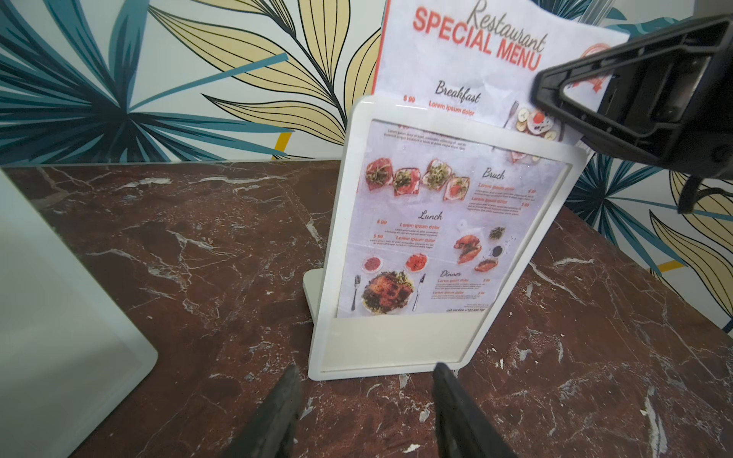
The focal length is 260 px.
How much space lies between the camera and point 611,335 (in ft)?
1.235

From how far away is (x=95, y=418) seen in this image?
0.572 ft

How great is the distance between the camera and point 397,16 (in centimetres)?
11.8

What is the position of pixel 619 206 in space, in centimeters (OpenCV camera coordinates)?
(60.4, -4.9, 60.9)

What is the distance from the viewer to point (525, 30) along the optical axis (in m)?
0.131

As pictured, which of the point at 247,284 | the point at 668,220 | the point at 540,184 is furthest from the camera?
the point at 668,220

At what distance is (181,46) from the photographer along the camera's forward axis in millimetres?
320

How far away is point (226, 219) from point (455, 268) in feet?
0.923

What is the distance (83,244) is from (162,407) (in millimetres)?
185

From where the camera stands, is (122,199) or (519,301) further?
(519,301)

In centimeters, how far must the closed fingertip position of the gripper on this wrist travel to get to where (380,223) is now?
8.8

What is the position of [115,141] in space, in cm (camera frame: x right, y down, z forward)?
(-34.2, -11.2, 34.9)

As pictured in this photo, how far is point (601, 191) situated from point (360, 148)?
768 millimetres

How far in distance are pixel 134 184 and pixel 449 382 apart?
0.414 metres

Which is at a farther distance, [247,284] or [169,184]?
[169,184]

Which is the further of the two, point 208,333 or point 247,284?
point 247,284

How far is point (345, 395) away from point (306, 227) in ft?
0.654

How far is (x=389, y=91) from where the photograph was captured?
0.131 meters

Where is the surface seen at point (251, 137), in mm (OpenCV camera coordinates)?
(-193, -143, 432)

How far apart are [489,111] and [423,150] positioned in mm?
42

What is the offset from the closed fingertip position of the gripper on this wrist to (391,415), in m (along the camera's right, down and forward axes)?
(0.023, 0.107, 0.135)

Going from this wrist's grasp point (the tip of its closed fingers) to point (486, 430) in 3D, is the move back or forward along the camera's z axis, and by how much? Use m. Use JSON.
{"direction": "back", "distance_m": 0.031}

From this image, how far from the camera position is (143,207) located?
0.306m

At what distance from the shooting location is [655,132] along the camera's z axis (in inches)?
5.54

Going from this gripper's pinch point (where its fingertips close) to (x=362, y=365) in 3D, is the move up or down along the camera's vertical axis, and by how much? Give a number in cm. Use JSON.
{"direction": "down", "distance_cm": 6.7}

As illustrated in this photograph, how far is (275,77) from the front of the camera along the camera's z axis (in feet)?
1.284

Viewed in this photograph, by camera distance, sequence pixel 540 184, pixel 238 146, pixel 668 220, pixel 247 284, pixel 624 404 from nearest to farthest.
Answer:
pixel 540 184
pixel 247 284
pixel 624 404
pixel 238 146
pixel 668 220
